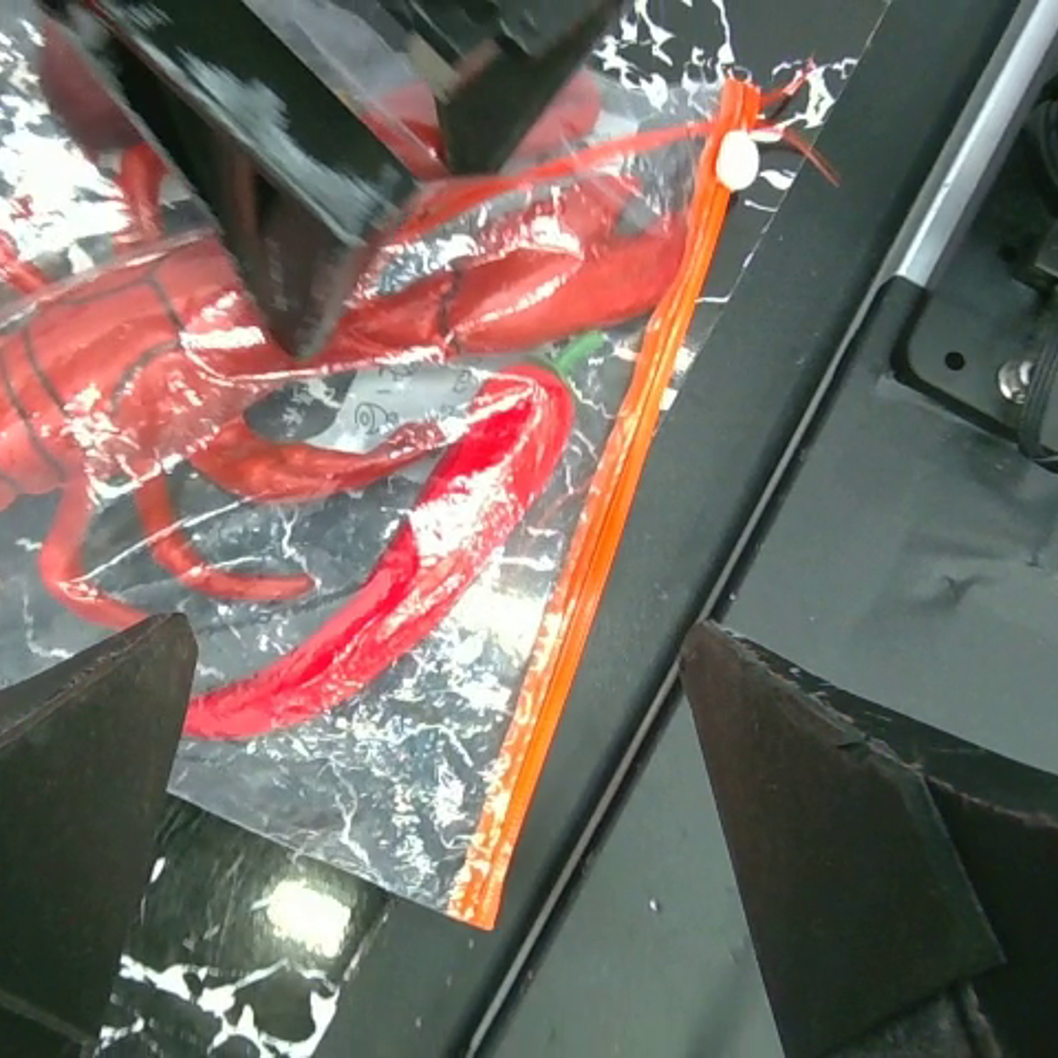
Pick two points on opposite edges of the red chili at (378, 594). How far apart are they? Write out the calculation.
True size ≈ 14.1 cm
Opposite edges: (250, 735), (567, 388)
Size in pixels = √((567 - 250)² + (735 - 388)²) = 470 px
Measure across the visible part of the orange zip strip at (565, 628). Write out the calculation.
True size ≈ 27.9 cm
Opposite edges: (468, 923), (746, 84)
Size in pixels = √((746 - 468)² + (923 - 84)²) = 884 px
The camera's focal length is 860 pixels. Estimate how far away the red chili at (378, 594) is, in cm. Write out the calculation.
Distance = focal length · true size / size in pixels = 860 · 14.1 / 470 = 25.8 cm
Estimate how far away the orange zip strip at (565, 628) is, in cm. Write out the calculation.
Distance = focal length · true size / size in pixels = 860 · 27.9 / 884 = 27.1 cm
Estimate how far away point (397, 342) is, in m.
0.263
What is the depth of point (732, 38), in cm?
28.5
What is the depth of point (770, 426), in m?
0.277
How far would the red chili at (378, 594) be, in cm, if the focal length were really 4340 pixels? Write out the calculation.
Distance = focal length · true size / size in pixels = 4340 · 14.1 / 470 = 130.2 cm
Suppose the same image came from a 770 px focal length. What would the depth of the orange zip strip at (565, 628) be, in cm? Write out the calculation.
Distance = focal length · true size / size in pixels = 770 · 27.9 / 884 = 24.3 cm
